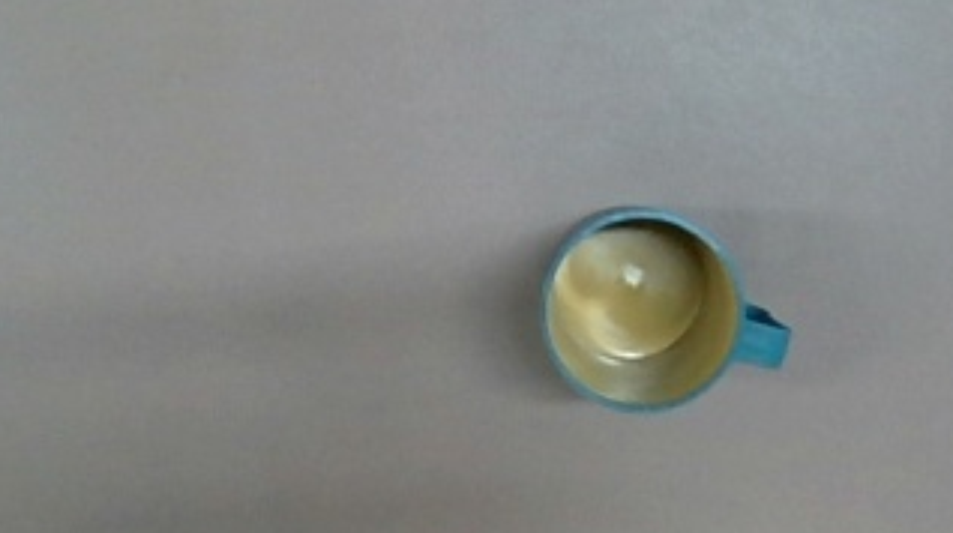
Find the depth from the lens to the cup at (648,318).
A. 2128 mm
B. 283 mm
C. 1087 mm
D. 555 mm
D. 555 mm
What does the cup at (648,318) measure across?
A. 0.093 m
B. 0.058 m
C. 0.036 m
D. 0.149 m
A. 0.093 m
